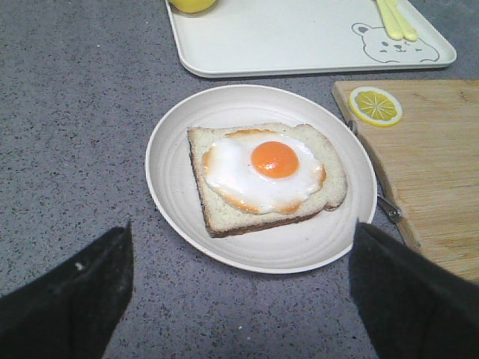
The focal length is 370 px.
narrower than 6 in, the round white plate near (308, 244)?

no

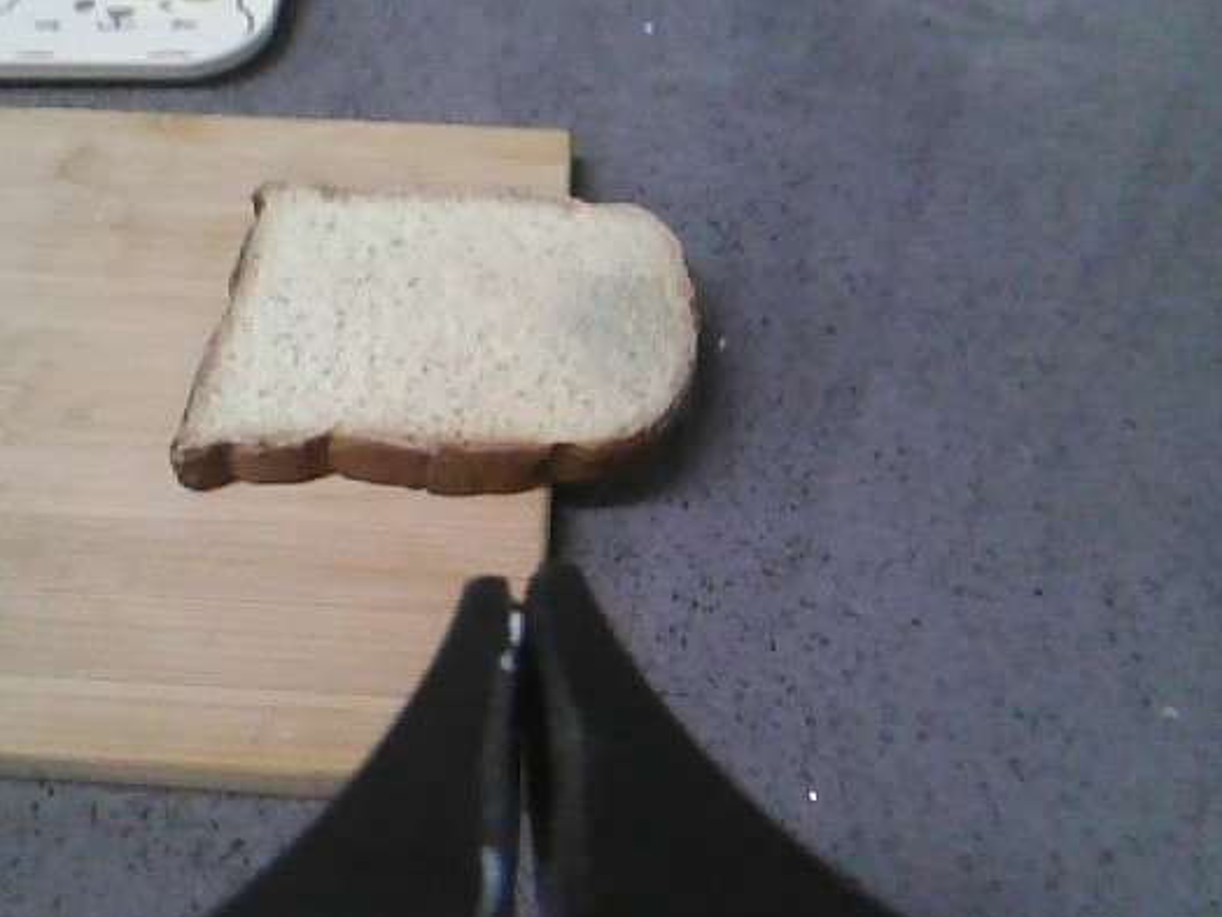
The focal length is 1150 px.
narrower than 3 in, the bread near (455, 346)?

no

